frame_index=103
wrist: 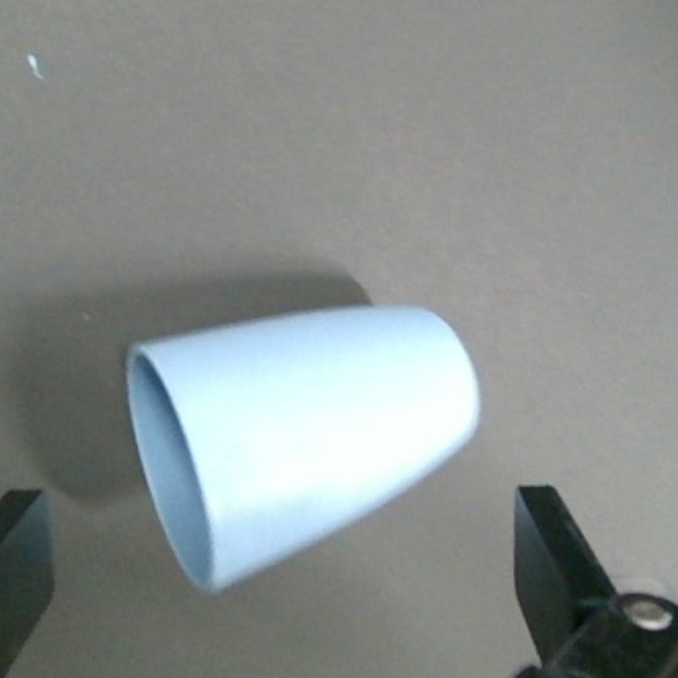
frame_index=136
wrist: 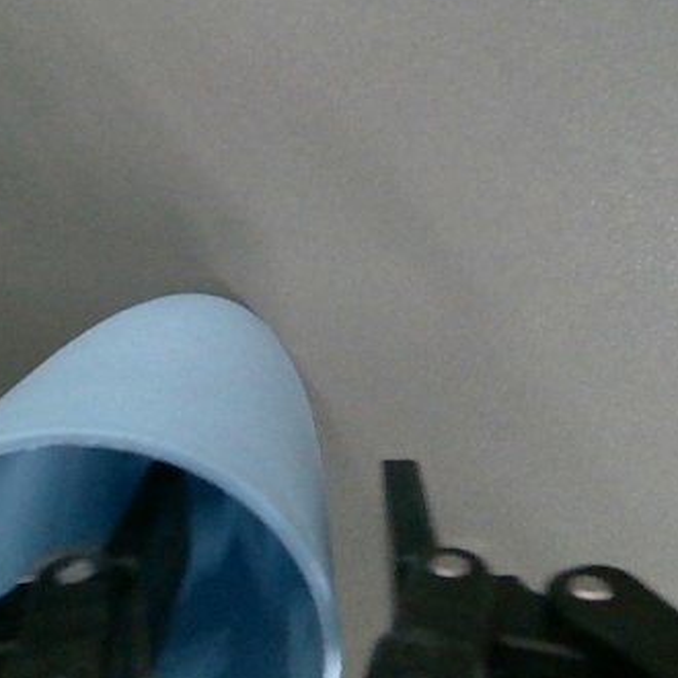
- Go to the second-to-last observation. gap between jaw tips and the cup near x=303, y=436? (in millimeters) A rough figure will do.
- Approximately 69 millimetres.
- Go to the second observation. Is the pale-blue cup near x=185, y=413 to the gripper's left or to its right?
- Left.
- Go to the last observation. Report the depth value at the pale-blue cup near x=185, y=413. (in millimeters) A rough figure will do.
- Approximately 135 millimetres.
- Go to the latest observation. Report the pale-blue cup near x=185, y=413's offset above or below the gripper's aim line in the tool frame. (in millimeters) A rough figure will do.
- 35 millimetres up.
